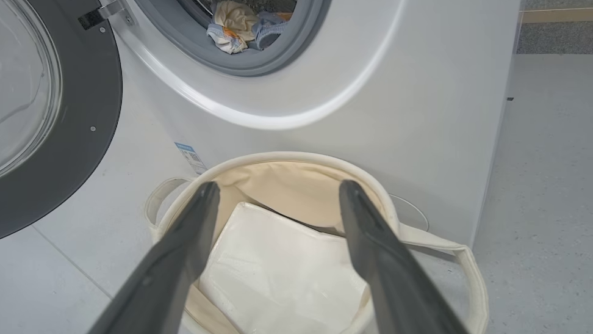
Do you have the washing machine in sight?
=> Yes.
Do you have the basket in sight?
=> Yes.
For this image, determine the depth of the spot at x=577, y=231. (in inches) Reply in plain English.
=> 18.7 inches, roughly.
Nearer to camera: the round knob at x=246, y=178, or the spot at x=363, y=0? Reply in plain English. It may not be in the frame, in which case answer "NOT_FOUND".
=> NOT_FOUND
